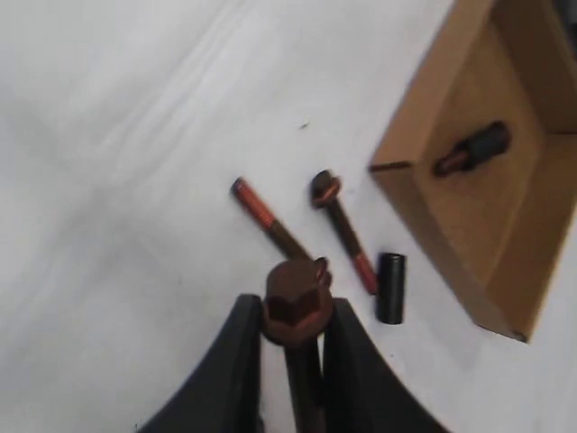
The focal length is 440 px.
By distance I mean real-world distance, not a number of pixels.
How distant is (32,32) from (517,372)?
39.2cm

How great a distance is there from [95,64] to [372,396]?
7.52 inches

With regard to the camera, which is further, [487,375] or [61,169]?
[487,375]

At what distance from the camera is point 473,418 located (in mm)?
327

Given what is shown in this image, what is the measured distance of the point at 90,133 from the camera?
20.3 cm

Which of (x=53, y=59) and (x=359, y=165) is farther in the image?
(x=359, y=165)

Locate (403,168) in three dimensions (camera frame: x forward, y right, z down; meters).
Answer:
(0.255, 0.065, -0.017)

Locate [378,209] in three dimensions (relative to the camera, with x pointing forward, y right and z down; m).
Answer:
(0.287, 0.057, 0.008)

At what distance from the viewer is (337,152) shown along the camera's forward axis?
0.889ft

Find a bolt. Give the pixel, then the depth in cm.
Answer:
(297, 292), 10.0 cm

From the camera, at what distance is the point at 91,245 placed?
20.0cm

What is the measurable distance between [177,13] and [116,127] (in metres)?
0.068

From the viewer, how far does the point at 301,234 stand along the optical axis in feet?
0.830

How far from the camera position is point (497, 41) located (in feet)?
1.214

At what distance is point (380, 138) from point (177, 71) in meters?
0.136

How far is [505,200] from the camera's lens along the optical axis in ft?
1.218

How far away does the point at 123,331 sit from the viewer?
20.4 cm
